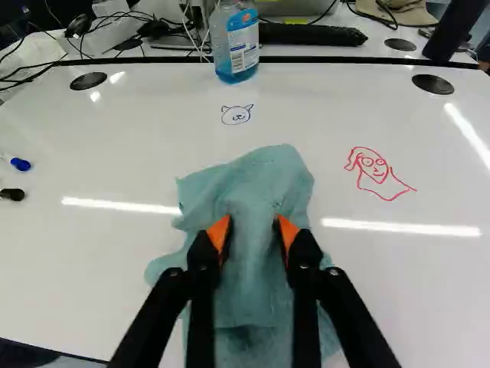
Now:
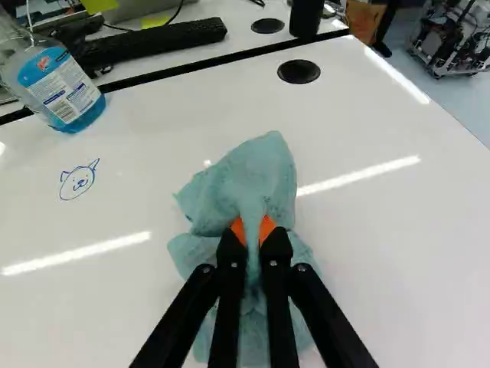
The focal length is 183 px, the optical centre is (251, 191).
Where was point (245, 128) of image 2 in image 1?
[383, 113]
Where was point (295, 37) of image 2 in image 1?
[428, 59]
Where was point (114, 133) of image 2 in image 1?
[265, 90]
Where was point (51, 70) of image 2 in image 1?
[246, 26]
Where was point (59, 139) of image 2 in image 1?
[219, 84]
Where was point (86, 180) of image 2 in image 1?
[243, 116]
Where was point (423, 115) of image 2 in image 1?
out of view
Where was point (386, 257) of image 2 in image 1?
out of view
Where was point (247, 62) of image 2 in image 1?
[382, 67]
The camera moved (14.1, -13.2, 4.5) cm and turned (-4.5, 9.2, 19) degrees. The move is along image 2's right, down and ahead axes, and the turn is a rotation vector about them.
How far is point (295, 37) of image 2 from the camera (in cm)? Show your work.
In image 1: (428, 59)
Lens distortion: too large to triangulate
Depth by eye: about 44.3 cm
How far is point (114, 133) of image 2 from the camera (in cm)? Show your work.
In image 1: (265, 90)
Lens distortion: small
With the camera's turn undone = (265, 90) rotated by (4.5, -9.2, -19) degrees = (198, 75)
Shift in x = 198 - 114 = 84 px
Pixels from centre = 198 - 251 = -53 px
Depth = (focal length * move right - pixels from centre * move ahead) / shift = (183 * 14.1 - (-53) * 4.5) / 84 = (2580.3 - (-238.5)) / 84 = 2818.8 / 84 = 33.6 cm
